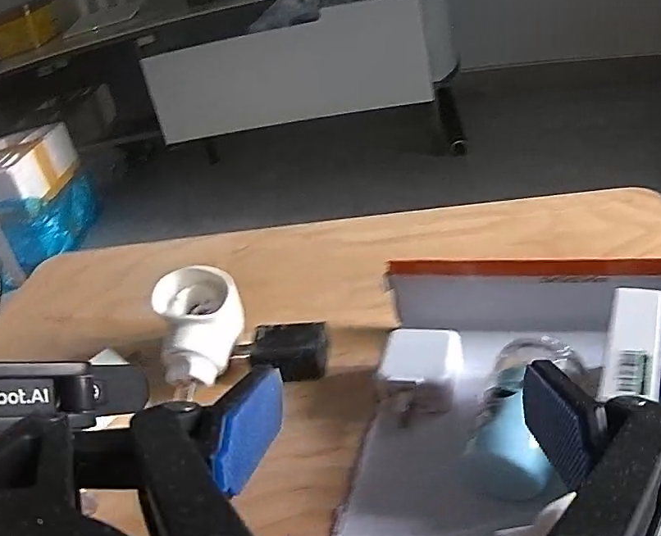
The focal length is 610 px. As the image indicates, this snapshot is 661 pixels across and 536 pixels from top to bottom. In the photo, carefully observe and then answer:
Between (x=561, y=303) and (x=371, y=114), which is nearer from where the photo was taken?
(x=561, y=303)

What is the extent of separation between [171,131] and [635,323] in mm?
1198

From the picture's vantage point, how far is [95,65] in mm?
1591

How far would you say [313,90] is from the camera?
1218mm

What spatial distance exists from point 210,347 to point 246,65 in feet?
3.138

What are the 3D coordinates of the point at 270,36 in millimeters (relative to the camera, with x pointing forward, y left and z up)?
(1154, 127, 456)

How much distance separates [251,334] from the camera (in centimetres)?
41.6

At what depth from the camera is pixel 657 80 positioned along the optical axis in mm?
1498

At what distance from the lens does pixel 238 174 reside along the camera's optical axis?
153.9 centimetres

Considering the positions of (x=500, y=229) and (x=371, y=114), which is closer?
(x=500, y=229)

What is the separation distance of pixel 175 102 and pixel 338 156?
1.448 ft

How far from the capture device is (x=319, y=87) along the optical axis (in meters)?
1.211

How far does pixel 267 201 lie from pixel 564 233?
1028mm

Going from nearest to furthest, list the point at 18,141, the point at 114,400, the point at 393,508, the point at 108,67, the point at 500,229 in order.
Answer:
1. the point at 114,400
2. the point at 393,508
3. the point at 500,229
4. the point at 18,141
5. the point at 108,67

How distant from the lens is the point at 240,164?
1.585 m

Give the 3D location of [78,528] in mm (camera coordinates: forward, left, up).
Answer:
(61, 29, -30)

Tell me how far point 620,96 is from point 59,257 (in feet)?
4.774

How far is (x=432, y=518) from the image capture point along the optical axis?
26.7 cm

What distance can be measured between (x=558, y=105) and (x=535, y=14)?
26.3 centimetres

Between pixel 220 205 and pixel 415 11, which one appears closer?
pixel 415 11

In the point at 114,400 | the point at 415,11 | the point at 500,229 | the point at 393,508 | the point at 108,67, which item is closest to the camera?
the point at 114,400

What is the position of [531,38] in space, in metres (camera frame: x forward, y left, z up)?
(1.529, -0.543, 0.630)

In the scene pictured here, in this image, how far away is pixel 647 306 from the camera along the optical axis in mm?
265
